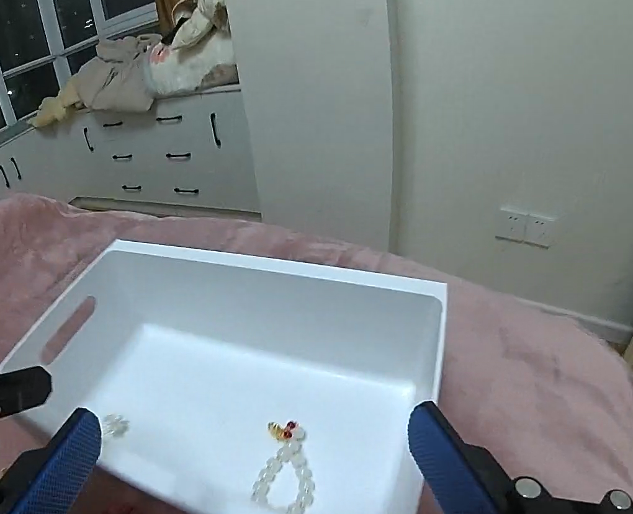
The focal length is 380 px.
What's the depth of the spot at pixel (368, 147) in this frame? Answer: Estimated at 88.4cm.
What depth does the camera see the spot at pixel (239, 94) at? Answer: About 124.1cm from the camera.
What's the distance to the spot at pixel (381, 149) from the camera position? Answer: Approximately 87.5cm.
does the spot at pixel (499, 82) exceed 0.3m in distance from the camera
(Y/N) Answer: Y.
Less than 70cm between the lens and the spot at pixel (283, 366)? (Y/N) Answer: Y.
